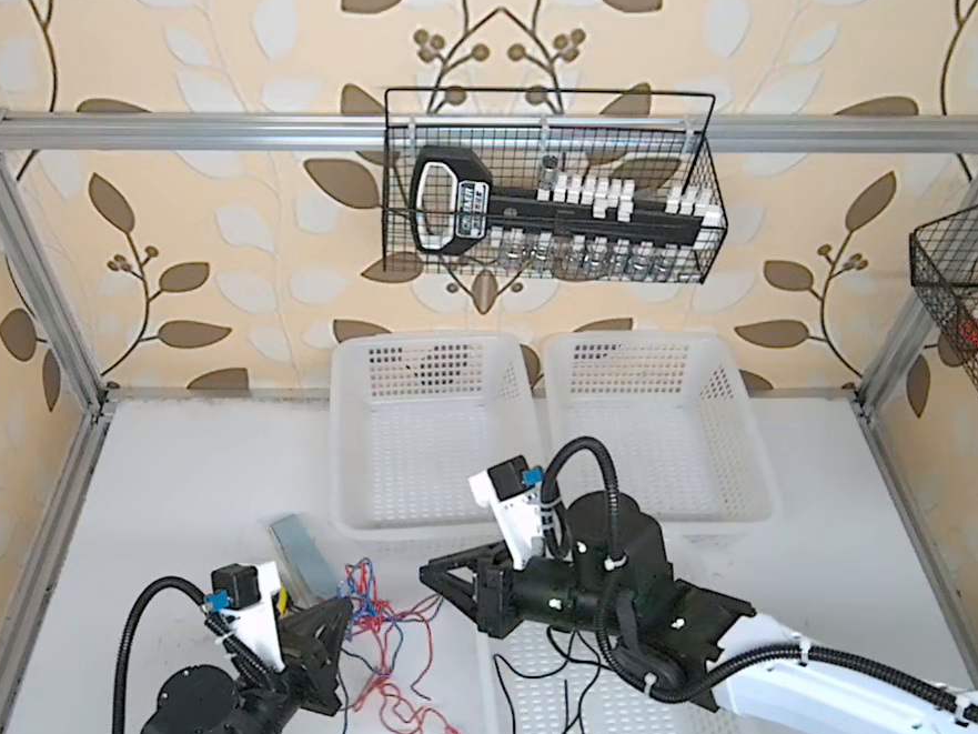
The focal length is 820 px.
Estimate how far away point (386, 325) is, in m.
1.164
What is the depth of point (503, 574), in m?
0.677
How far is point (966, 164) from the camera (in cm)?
97.6
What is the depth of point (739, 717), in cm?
56.2
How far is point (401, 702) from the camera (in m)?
0.867
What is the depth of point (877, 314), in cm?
114.6
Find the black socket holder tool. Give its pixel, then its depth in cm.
(456, 210), 85.8 cm
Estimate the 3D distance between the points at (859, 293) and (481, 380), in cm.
53.0
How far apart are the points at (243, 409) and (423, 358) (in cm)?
28.4
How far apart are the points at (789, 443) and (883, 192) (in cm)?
35.1
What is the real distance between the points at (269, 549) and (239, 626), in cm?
40.3
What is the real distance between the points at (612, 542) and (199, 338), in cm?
80.3
